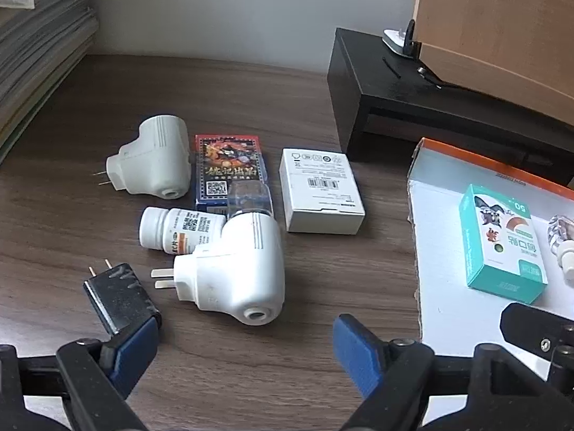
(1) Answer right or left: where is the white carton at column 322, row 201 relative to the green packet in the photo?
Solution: left
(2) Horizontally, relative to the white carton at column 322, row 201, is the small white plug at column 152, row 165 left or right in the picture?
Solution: left
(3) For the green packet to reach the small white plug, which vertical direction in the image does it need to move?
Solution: up
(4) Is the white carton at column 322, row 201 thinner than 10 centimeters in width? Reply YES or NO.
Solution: YES
